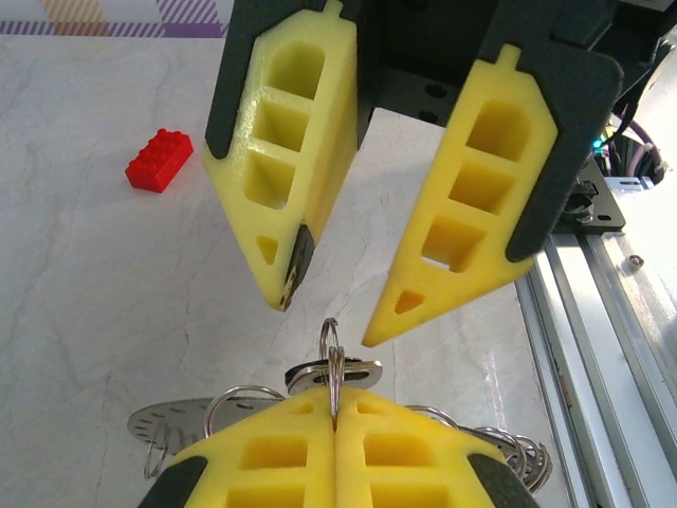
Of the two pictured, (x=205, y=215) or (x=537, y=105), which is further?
(x=205, y=215)

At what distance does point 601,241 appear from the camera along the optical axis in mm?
335

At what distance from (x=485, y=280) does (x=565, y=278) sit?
0.897ft

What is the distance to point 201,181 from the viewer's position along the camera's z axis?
384mm

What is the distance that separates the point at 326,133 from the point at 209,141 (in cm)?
2.5

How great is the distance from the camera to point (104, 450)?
0.791 ft

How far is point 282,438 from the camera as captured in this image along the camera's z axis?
7.2 cm

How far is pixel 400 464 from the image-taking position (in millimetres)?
73

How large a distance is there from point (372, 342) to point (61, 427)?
0.820 ft

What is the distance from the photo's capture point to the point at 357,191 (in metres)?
0.374

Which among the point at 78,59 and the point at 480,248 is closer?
the point at 480,248

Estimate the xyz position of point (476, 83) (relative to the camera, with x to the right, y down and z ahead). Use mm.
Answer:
(27, -33, 78)

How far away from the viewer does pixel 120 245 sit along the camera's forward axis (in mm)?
338

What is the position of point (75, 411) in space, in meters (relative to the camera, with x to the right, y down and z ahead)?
(-0.160, 0.097, 0.255)

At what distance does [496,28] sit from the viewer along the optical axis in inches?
3.03

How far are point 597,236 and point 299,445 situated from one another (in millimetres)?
352

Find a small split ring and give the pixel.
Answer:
(331, 349)

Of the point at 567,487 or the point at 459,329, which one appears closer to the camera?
the point at 567,487
